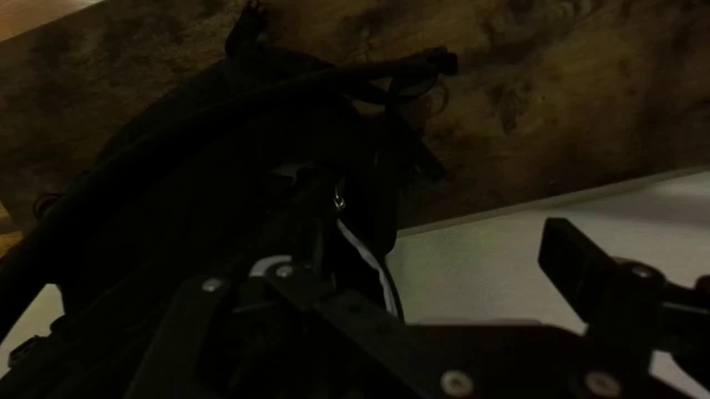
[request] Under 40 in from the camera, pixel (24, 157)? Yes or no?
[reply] yes
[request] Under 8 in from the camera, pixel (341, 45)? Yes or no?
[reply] no
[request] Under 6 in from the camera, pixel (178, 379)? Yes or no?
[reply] yes
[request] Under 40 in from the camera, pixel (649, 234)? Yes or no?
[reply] yes
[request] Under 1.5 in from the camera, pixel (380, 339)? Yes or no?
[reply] no
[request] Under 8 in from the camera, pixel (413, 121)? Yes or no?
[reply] no
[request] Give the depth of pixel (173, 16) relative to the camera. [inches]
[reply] 17.6
